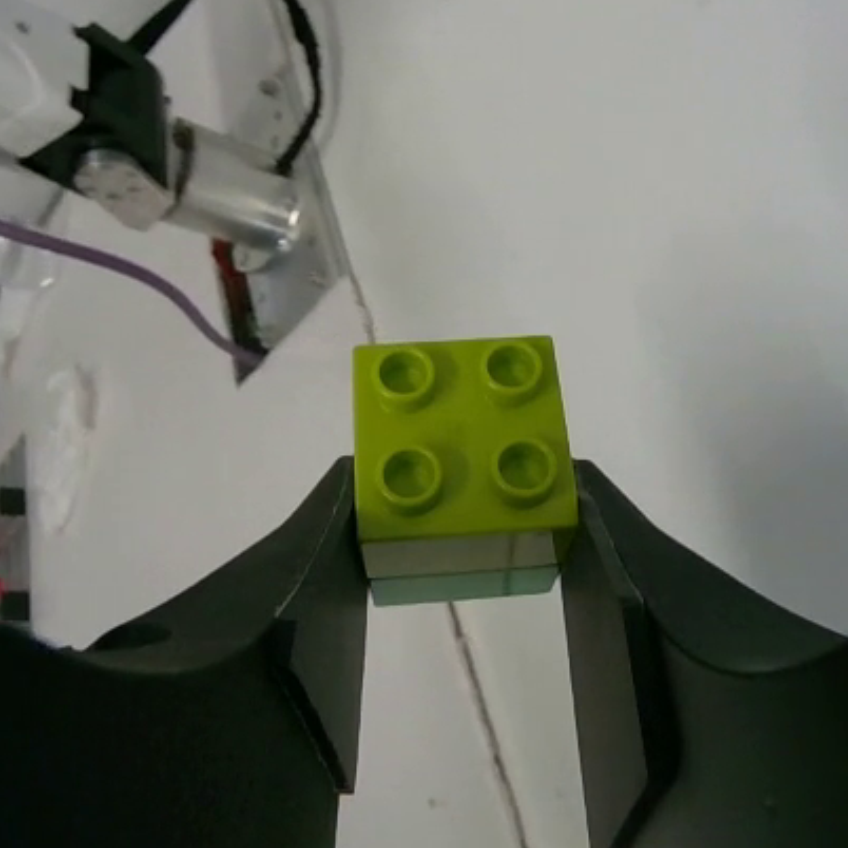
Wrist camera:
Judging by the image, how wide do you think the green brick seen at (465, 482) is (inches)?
1.2 inches

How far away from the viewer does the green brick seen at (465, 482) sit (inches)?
4.7 inches

